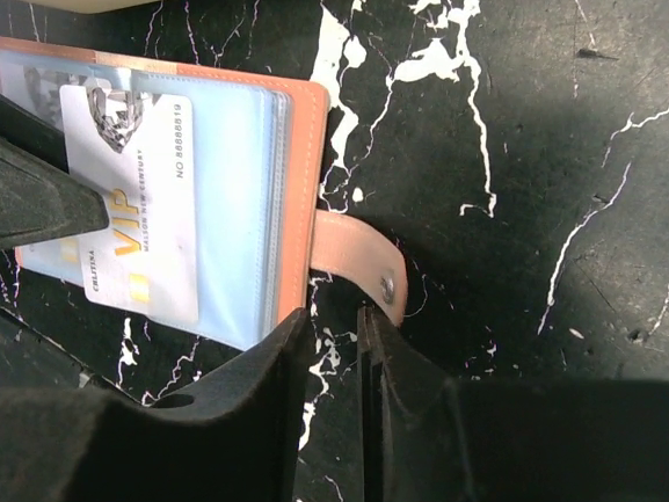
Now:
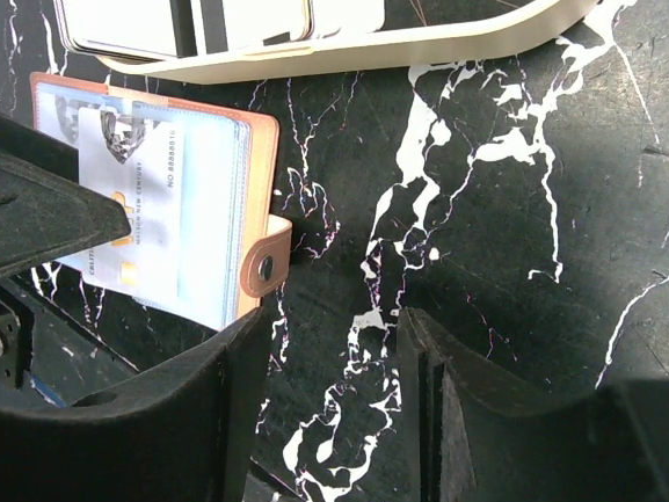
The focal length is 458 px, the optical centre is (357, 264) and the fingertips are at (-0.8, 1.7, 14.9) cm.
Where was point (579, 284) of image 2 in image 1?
[515, 217]
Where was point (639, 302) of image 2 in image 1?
[580, 232]
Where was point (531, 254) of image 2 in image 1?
[462, 186]
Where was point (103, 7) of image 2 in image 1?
out of view
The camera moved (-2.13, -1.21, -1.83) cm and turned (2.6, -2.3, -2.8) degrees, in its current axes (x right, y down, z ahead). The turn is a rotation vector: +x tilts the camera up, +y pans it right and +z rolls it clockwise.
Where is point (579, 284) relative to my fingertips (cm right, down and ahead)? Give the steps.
Same point in image 1: (515, 217)
Lens distortion: small
Corrected for the turn = (515, 217) rotated by (-2.6, 2.3, 2.8) degrees = (537, 246)
Shift in x = 537 - 579 = -42 px
Pixels from centre = 537 - 357 = 180 px
Depth = (focal length * move right - pixels from centre * move ahead) / shift = (458 * (-2.13) - 180 * (-1.83)) / (-42) = (-975.54 - (-329.4)) / (-42) = -646.14 / (-42) = 15.4 cm
Right of the camera = (x - centre x) * depth / focal length = (579 - 357) * 15.4 / 458 = 7.5 cm
Down from the camera = (y - centre y) * depth / focal length = (284 - 264) * 15.4 / 458 = 0.7 cm
Offset = (right, down, depth) - fingertips = (7.5, 0.7, 15.4) - (-0.8, 1.7, 14.9) = (8.3, -1.0, 0.5) cm
Between the fingers? no
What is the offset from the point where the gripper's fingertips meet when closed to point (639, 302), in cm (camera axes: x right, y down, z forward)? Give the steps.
Same point in image 1: (580, 232)
Lens distortion: small
Corrected for the turn = (580, 232) rotated by (-2.6, 2.3, 2.8) degrees = (604, 264)
Shift in y = 264 - 302 = -38 px
Pixels from centre = 264 - 264 = 0 px
Depth = (focal length * move down - pixels from centre * move ahead) / shift = (458 * (-1.21) - 0 * (-1.83)) / (-38) = (-554.18 - 0) / (-38) = -554.18 / (-38) = 14.6 cm
Right of the camera = (x - centre x) * depth / focal length = (639 - 357) * 14.6 / 458 = 9.0 cm
Down from the camera = (y - centre y) * depth / focal length = (302 - 264) * 14.6 / 458 = 1.2 cm
Offset = (right, down, depth) - fingertips = (9.0, 1.2, 14.6) - (-0.8, 1.7, 14.9) = (9.8, -0.5, -0.3) cm
Between the fingers? no
